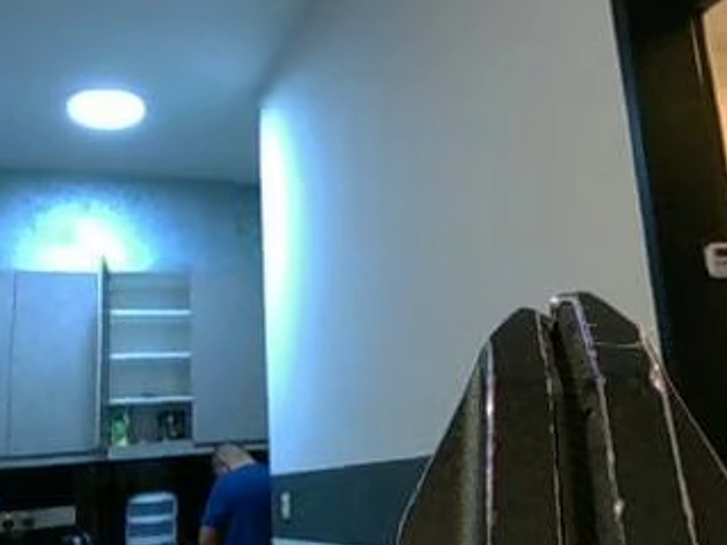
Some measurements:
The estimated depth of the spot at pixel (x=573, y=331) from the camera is 9.2 centimeters.
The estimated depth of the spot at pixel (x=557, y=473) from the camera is 7.6 centimeters.
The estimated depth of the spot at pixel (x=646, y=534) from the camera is 7.0 centimeters.
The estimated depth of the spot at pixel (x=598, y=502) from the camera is 7.4 centimeters.
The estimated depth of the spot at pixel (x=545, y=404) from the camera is 8.2 centimeters.
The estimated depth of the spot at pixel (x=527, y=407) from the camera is 8.1 centimeters.
